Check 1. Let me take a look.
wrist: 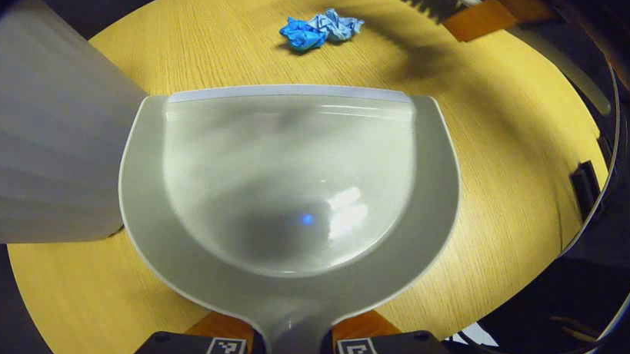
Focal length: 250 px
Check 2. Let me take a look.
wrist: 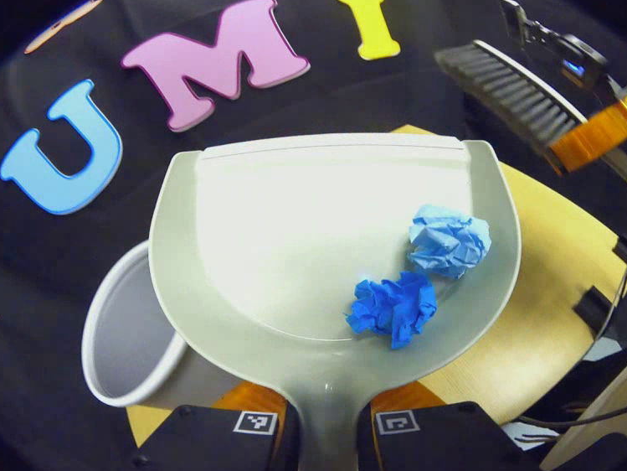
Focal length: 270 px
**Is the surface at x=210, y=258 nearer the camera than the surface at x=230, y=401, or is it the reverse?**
surface at x=230, y=401

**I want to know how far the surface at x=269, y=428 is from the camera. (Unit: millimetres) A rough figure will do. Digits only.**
59

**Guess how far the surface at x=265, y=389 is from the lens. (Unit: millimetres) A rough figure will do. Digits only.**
91

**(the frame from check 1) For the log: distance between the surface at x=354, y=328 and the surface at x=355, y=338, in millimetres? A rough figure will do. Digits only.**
7

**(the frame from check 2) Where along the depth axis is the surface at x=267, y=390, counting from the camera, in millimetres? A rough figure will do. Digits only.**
90

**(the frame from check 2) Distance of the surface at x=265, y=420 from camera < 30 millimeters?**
no

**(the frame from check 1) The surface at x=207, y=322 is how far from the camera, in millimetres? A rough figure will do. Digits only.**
81

